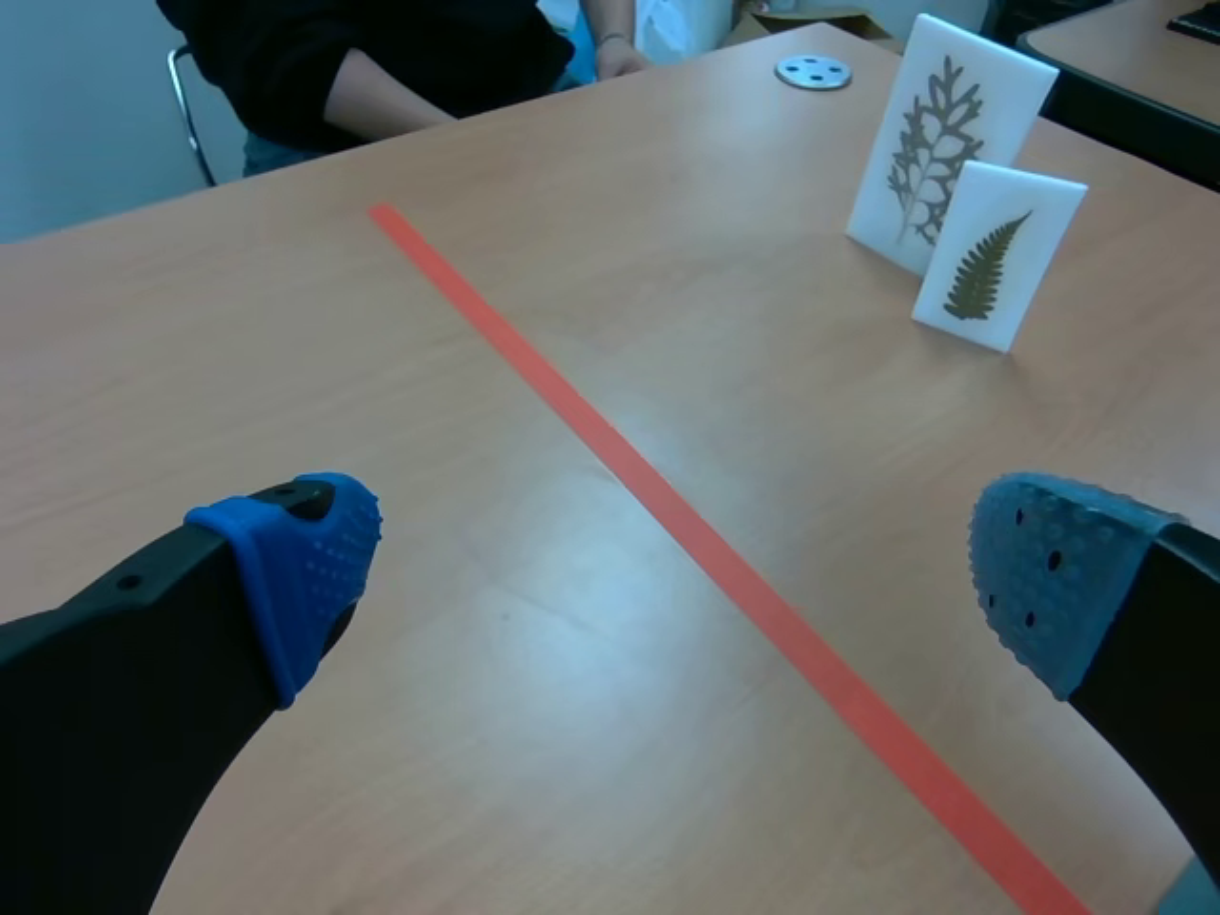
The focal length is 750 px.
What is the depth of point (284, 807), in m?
0.286
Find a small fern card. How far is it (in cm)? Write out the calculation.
Position in the image: (1005, 220)
Opposite edges: (965, 336), (1027, 172)
Apparent size = sqrt((1027 - 965)**2 + (336 - 172)**2) = 175 px
True size ~ 10.6 cm
Distance from the camera = focal length * true size / apparent size = 750 * 10.6 / 175 = 45.4 cm
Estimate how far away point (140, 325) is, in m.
0.458
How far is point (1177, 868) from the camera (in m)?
0.283
